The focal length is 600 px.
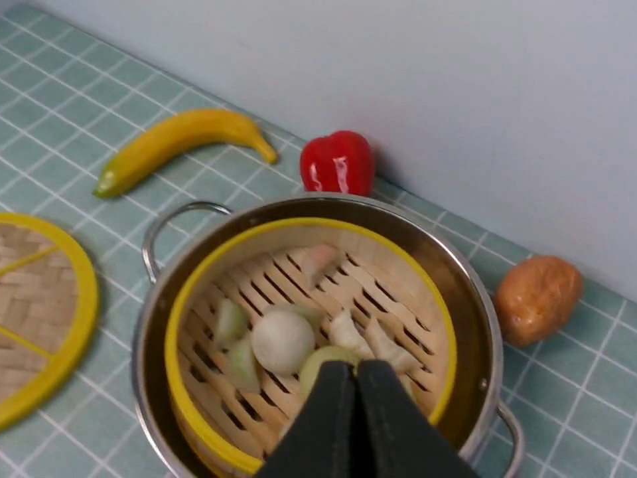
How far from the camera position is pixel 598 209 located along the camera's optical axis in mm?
505

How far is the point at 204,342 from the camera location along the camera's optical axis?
0.489m

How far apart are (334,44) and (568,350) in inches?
13.70

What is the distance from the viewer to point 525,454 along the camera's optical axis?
0.482 meters

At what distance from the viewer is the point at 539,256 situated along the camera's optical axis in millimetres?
535

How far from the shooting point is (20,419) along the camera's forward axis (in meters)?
0.502

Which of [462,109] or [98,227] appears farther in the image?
[98,227]

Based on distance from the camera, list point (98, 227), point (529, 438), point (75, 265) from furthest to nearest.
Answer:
point (98, 227) → point (75, 265) → point (529, 438)

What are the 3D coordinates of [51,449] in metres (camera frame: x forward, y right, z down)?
(0.490, -0.215, 0.170)

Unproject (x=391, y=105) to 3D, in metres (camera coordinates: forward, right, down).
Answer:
(0.564, 0.069, -0.124)

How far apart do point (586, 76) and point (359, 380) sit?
0.387 metres

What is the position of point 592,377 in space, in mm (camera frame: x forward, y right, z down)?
(520, 239, 121)

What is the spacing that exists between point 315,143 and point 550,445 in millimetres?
339

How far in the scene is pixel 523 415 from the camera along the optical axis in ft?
1.644

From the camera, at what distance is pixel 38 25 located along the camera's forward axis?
845mm

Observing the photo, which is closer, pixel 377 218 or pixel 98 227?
pixel 377 218

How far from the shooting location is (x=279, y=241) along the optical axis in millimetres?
535

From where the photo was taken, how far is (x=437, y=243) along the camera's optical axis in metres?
0.513

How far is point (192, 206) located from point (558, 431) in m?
0.415

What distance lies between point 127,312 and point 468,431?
1.092 feet

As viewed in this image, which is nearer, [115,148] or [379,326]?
[379,326]

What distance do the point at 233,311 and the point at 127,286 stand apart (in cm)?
14.6

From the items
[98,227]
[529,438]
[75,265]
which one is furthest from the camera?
[98,227]
